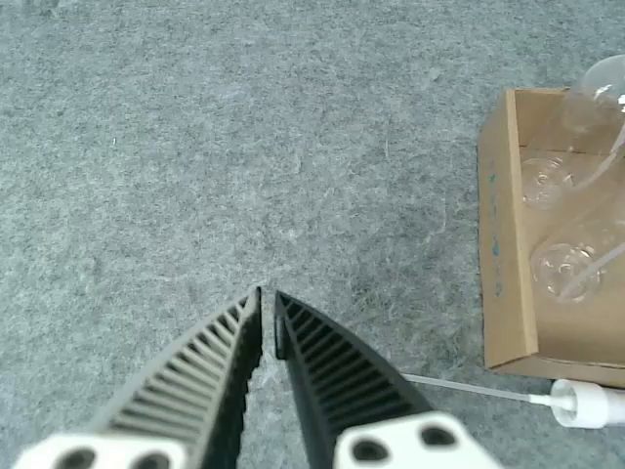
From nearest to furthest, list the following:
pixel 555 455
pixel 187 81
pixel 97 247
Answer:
pixel 555 455 < pixel 97 247 < pixel 187 81

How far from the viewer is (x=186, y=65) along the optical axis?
0.953 feet

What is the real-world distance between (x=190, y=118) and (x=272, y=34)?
84 millimetres

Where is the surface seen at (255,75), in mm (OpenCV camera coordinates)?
(-37, -106, 287)

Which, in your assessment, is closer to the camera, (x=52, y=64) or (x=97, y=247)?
(x=97, y=247)

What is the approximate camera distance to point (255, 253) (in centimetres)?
24.1

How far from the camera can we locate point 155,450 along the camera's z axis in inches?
2.81

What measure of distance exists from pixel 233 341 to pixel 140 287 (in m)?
0.15

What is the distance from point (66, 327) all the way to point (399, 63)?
0.823 feet

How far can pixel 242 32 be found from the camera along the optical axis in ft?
0.99

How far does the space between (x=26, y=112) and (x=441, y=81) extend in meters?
0.27

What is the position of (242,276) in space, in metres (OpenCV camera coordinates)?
(-0.037, 0.020, 0.237)

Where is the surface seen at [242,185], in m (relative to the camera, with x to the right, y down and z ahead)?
(-0.040, -0.031, 0.257)

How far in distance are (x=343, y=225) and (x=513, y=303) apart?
0.10 m

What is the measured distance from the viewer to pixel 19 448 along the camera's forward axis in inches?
8.31

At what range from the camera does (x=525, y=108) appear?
237 mm

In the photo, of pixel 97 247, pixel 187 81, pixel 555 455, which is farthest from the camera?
pixel 187 81

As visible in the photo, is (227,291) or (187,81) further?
(187,81)

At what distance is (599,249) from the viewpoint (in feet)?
0.78

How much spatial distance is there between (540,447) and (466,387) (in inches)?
1.62

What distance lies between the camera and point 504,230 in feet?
0.68

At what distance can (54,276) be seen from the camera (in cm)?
24.0

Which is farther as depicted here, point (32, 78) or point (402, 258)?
point (32, 78)
